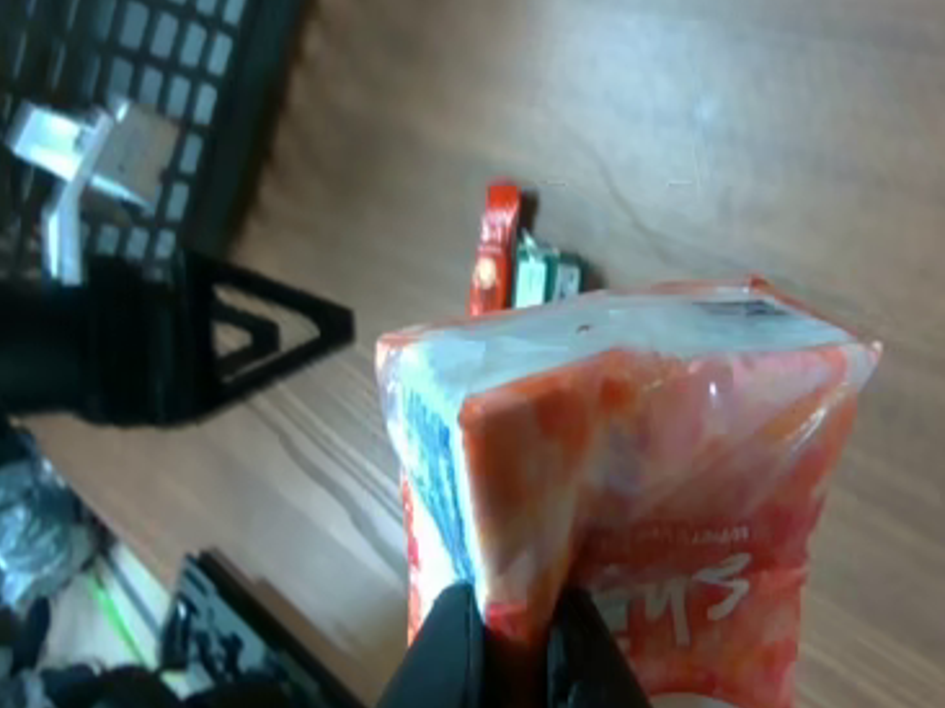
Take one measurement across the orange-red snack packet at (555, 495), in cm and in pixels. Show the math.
Actual size ≈ 5.0 cm
Endpoints: (403, 467), (806, 543)
Size in pixels = √((806 - 403)² + (543 - 467)²) = 410 px
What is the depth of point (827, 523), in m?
0.379
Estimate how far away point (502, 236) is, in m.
0.479
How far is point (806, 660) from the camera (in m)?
0.382
